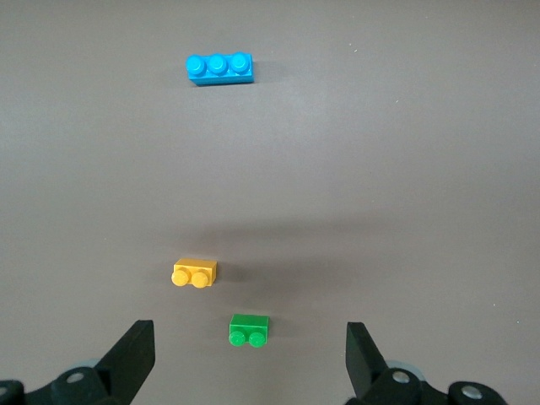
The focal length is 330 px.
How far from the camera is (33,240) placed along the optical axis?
56.0 centimetres

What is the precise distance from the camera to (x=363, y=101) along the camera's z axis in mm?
510

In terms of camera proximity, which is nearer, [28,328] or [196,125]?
[196,125]

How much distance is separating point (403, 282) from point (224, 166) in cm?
35.8

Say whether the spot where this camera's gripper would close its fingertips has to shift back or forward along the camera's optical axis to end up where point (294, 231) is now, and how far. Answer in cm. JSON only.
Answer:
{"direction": "forward", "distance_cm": 38.0}

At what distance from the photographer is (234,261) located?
0.555 m

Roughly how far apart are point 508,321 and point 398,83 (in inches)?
17.50

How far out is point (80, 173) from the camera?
0.540 meters

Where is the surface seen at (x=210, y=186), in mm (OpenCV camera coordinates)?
(-102, -32, 538)

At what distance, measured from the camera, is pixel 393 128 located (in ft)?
1.689

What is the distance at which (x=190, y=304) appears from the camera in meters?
0.570

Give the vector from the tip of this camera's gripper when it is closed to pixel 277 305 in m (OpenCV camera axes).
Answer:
(0.018, 0.110, 0.401)

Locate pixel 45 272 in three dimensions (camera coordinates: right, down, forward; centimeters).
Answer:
(-39.8, 11.6, 56.9)

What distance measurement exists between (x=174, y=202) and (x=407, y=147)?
38.9cm

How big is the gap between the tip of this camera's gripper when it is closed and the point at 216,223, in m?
0.393

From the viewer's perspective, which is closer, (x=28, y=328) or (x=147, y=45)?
(x=147, y=45)

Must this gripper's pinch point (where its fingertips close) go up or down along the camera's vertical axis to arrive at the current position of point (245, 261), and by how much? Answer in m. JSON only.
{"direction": "down", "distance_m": 0.031}

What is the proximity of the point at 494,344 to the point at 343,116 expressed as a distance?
47.4 centimetres

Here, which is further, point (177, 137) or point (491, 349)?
point (491, 349)

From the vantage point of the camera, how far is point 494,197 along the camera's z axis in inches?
20.71

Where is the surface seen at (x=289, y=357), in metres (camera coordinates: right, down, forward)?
(0.031, 0.269, 0.580)

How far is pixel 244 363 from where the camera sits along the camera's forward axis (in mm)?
585

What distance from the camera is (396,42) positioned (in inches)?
19.48

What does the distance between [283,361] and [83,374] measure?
53.2 centimetres

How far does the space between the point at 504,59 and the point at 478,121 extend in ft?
0.315
